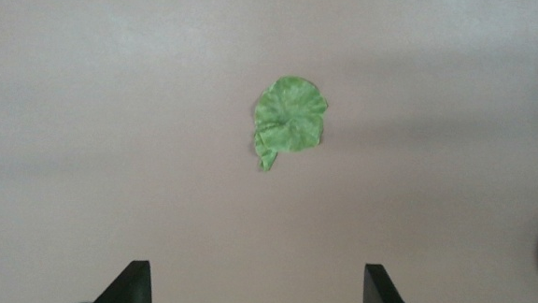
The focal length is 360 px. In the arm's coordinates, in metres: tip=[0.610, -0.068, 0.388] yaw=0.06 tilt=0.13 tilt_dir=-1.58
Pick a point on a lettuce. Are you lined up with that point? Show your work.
Lettuce: at (289, 121)
Going straight down, the gripper lands at: (276, 129)
Error right in the picture ≈ 0.019 m
Error up in the picture ≈ 0.013 m
Picture right, in the arm's axes = (cos(yaw), sin(yaw)) = (cos(0.06), sin(0.06)) = (0.998, 0.060)
Picture up, in the arm's axes = (-sin(yaw), cos(yaw)) = (-0.060, 0.998)
Move = error right × picture right + error up × picture up = 0.019 × (0.998, 0.060) + 0.013 × (-0.060, 0.998) = (0.018, 0.014) m
New position = tip + move = (0.610, -0.068) + (0.018, 0.014) = (0.628, -0.054) m
Distance to move = √(0.018² + 0.014²) = 0.023 m
Lined up (within 0.02 m)? 0.023 ≥ 0.02, so no
